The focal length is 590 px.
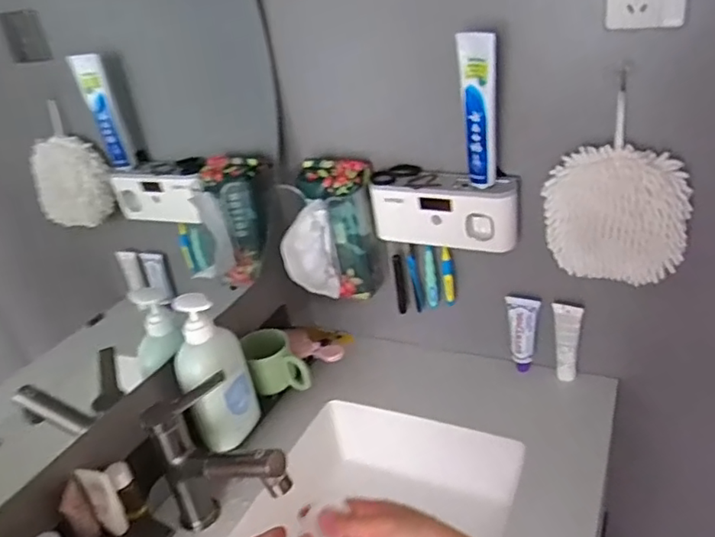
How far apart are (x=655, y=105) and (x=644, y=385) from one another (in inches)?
35.99

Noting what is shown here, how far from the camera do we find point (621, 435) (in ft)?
4.84

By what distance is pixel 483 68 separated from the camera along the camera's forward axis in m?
0.70

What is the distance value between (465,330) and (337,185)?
0.34 m

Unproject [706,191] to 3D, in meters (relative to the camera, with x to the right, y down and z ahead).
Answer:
(0.406, -0.089, 0.660)

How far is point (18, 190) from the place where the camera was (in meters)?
1.54

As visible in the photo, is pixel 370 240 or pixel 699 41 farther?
pixel 370 240

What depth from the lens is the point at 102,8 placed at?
1180 millimetres

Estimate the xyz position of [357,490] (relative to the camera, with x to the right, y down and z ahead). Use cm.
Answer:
(0.2, 36.7, 98.7)

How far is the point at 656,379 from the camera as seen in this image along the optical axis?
134.6 centimetres

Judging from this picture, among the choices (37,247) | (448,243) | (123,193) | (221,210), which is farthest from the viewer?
(37,247)

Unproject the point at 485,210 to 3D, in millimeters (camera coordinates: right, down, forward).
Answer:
(178, -80, 810)

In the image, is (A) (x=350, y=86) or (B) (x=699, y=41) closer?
(B) (x=699, y=41)

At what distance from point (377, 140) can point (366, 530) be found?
0.68m

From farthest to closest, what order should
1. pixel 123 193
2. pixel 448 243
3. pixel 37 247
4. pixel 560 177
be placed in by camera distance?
1. pixel 37 247
2. pixel 123 193
3. pixel 448 243
4. pixel 560 177

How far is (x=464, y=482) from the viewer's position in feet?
3.00

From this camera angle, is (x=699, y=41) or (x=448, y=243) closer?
(x=699, y=41)

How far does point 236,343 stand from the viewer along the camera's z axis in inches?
32.02

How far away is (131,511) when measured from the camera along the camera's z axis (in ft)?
2.45

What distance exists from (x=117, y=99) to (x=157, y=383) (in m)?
0.59

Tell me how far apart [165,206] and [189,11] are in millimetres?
386

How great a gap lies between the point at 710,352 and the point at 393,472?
74.5cm

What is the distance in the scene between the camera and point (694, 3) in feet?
1.94
